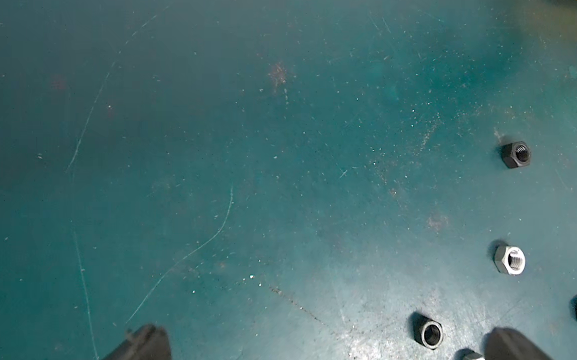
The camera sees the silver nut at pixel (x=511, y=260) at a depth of 0.30 m.
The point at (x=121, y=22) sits 0.28 m from the camera.
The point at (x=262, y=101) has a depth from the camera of 0.29 m.
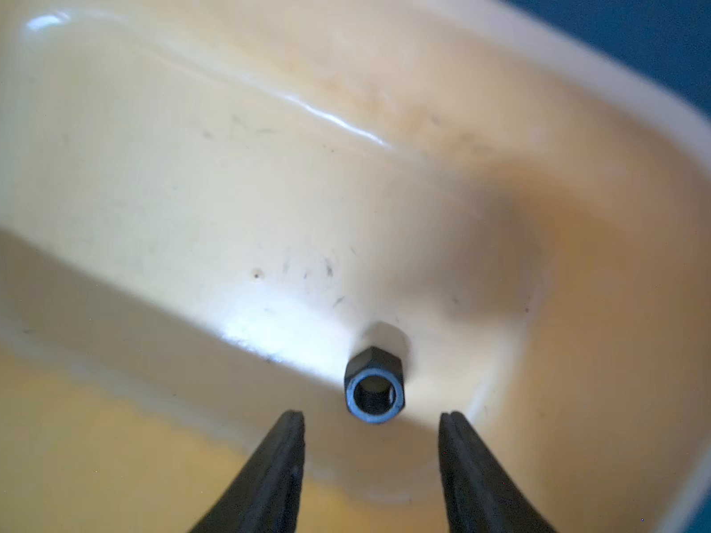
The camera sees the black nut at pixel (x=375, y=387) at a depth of 0.13 m.
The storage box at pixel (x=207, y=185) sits 0.12 m from the camera.
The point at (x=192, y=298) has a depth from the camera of 0.13 m.
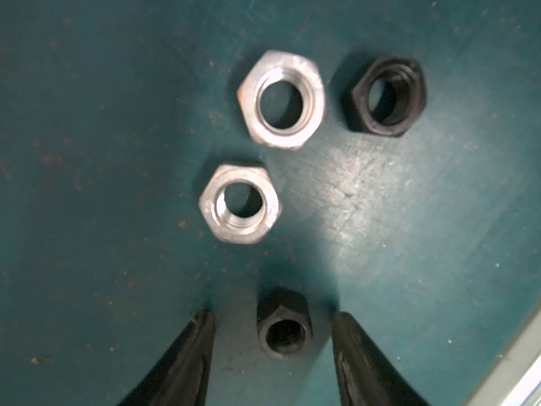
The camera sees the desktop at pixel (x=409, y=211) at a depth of 0.08 m.
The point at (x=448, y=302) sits 0.10 m from the camera.
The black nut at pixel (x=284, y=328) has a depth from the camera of 0.09 m.
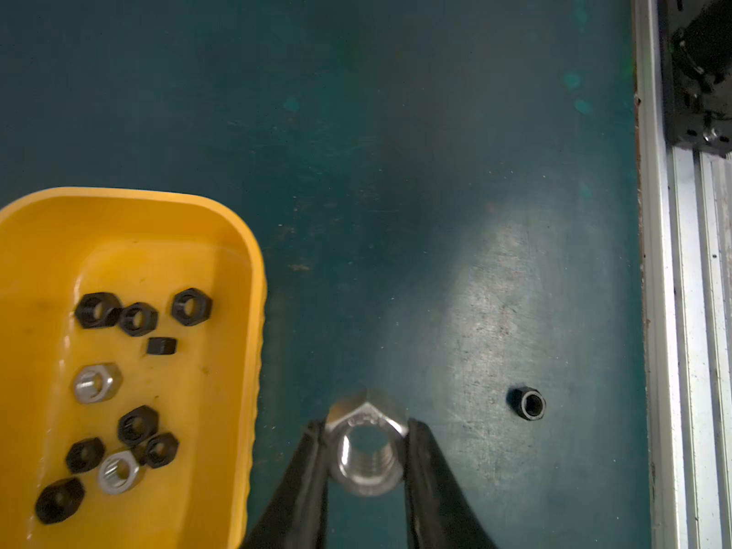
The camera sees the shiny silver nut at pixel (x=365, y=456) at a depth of 0.10 m.
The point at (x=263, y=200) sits 0.26 m from the camera.
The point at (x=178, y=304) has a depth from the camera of 0.23 m.
